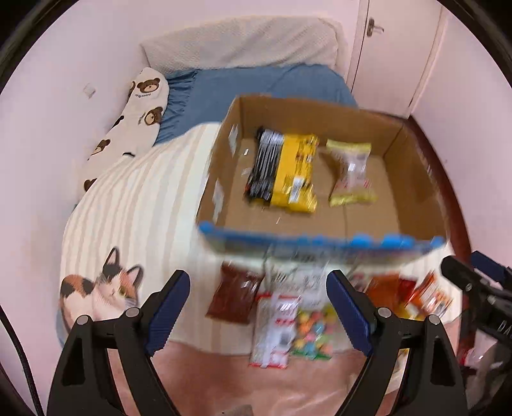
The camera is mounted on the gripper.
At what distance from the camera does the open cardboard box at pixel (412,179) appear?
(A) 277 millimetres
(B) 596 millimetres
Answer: (A) 277 millimetres
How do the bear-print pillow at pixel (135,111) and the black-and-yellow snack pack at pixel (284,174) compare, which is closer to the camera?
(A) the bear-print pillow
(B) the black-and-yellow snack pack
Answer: (B) the black-and-yellow snack pack
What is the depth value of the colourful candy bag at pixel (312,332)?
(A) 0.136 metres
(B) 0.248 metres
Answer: (B) 0.248 metres
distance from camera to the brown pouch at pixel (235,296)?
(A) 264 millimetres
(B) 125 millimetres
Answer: (A) 264 millimetres
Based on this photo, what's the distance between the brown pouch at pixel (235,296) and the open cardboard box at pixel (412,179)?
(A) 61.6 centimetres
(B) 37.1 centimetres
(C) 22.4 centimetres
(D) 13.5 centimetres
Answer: (B) 37.1 centimetres
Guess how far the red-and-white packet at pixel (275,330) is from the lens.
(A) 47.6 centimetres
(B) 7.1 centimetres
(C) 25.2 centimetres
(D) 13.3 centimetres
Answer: (C) 25.2 centimetres
